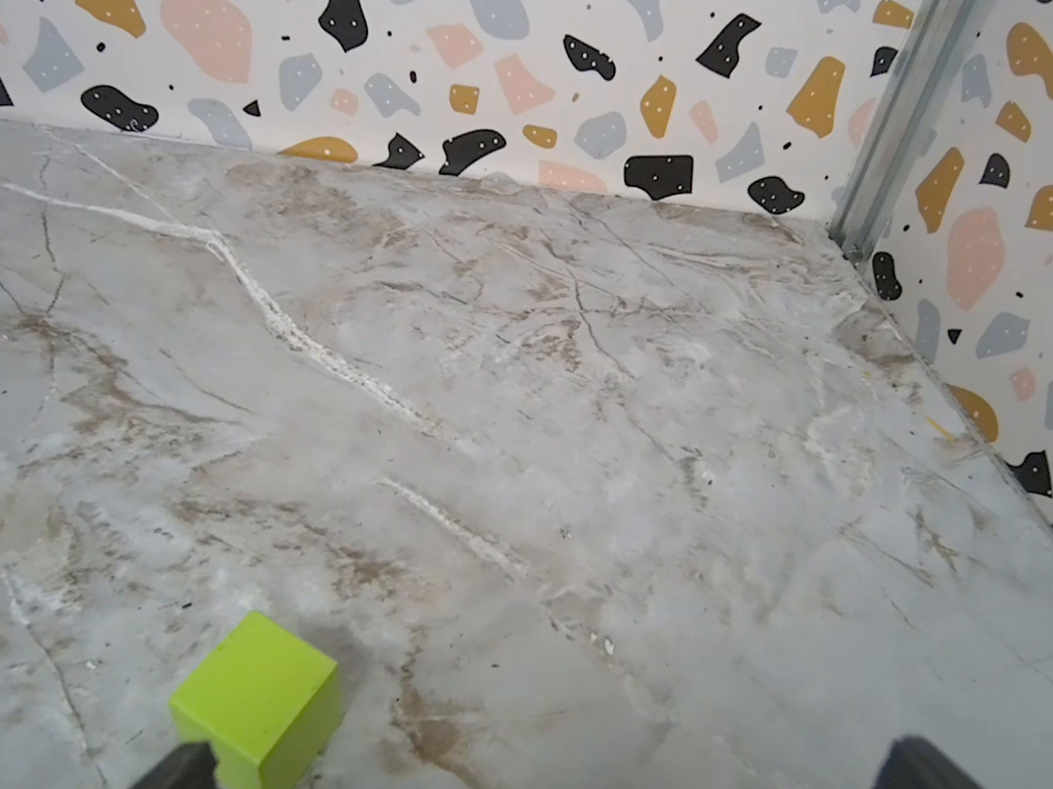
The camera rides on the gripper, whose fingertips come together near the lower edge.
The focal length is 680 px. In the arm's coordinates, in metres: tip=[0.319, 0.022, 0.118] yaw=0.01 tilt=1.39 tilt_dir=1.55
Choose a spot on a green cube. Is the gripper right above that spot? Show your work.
Green cube: pixel (255, 703)
Spot straight below the gripper: below the image
Error right in the image ~ -0.062 m
Error up in the image ~ 0.046 m
Image right, in the arm's axes = (cos(yaw), sin(yaw)) = (cos(0.01), sin(0.01)) = (1.000, 0.010)
Image up, in the arm's axes = (-sin(yaw), cos(yaw)) = (-0.010, 1.000)
Move = error right * image right + error up * image up = -0.062 * (1.000, 0.010) + 0.046 * (-0.010, 1.000) = (-0.062, 0.045) m
New position = tip + move = (0.319, 0.022) + (-0.062, 0.045) = (0.257, 0.067) m
Distance to move = sqrt((-0.062)**2 + 0.045**2) = 0.077 m
Lined up (within 0.02 m)? 0.077 >= 0.02, so no
